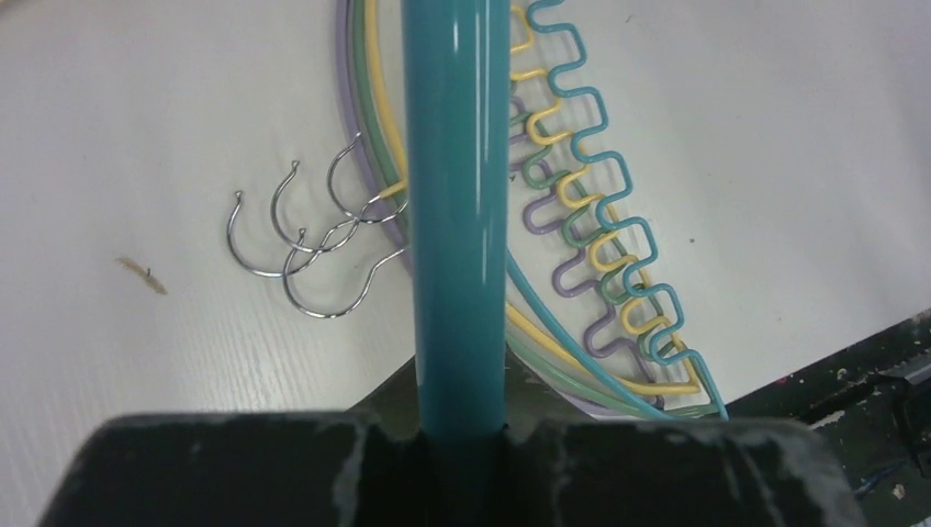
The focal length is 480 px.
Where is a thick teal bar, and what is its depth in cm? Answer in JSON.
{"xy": [457, 38], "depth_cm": 5.5}
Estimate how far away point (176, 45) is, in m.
0.273
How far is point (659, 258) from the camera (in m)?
0.353
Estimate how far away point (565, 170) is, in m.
0.333
